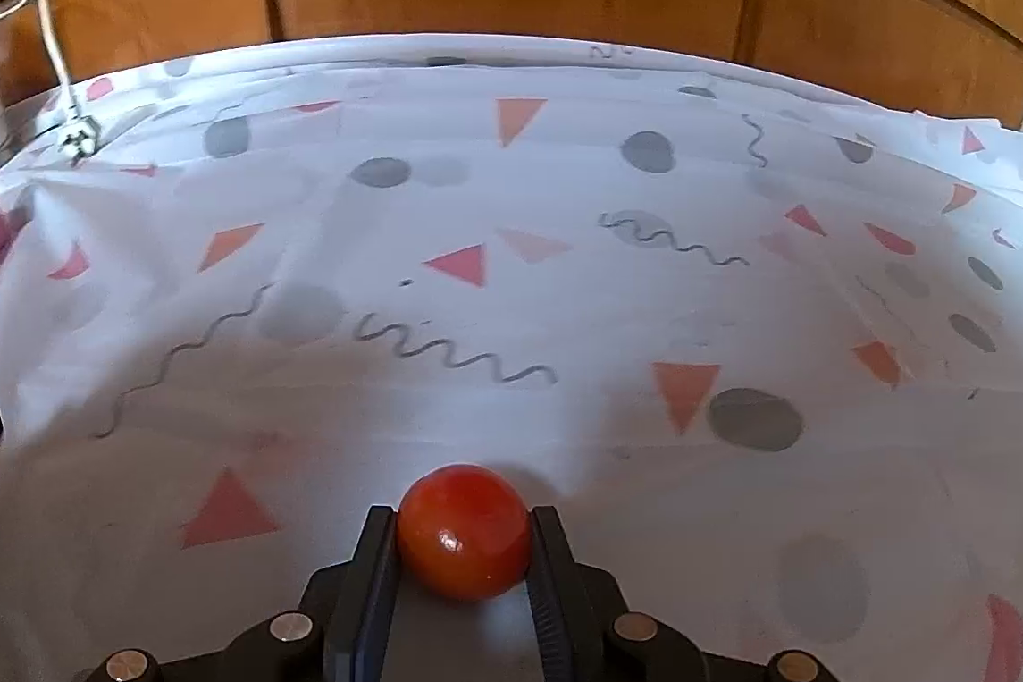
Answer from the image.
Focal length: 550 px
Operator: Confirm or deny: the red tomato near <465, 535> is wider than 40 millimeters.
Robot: No
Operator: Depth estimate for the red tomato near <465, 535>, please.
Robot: 10.9 centimeters
